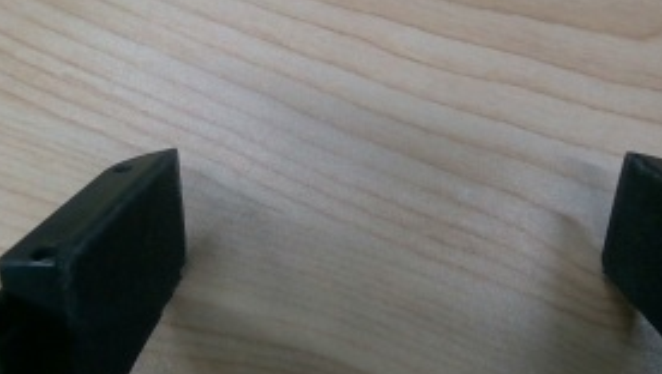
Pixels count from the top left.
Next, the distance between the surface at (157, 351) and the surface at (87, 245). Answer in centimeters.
4
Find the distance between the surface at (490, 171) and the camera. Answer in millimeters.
109
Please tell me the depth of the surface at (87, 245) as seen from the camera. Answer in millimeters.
63
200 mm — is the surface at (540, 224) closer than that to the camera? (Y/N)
Y
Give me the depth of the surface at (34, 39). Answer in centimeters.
13
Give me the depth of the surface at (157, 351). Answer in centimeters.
10
